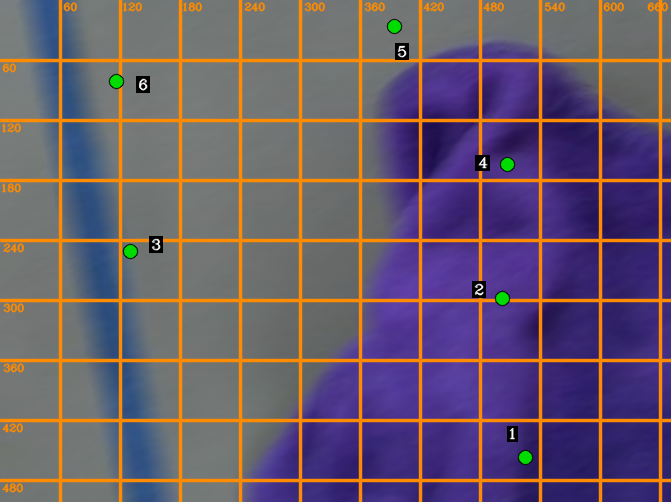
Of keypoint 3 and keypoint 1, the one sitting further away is keypoint 3.
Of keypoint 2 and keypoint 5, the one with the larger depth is keypoint 5.
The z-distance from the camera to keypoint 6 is 226 millimeters.
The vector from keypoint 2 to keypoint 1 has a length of 27 millimeters.
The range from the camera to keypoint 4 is 189 millimeters.
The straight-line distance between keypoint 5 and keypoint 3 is 78 millimeters.
